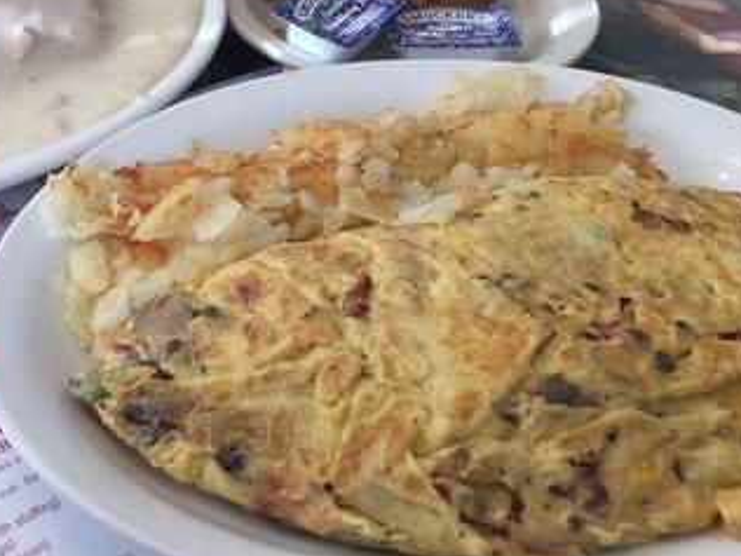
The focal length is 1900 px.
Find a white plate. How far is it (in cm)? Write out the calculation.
Pixel: (528, 1)
Edges: (228, 15), (594, 10)
Size in pixels = √((594 - 228)² + (15 - 10)²) = 366 px
Physical size ≈ 15.6 cm
Depth = focal length · physical size / size in pixels = 1900 · 15.6 / 366 = 81.0 cm
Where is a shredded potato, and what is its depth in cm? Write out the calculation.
Pixel: (320, 186)
Edges: (71, 256), (624, 106)
Size in pixels = √((624 - 71)² + (256 - 106)²) = 573 px
Physical size ≈ 19.8 cm
Depth = focal length · physical size / size in pixels = 1900 · 19.8 / 573 = 65.7 cm
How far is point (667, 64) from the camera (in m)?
0.806
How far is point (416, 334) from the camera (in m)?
0.568
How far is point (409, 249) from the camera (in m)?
0.592
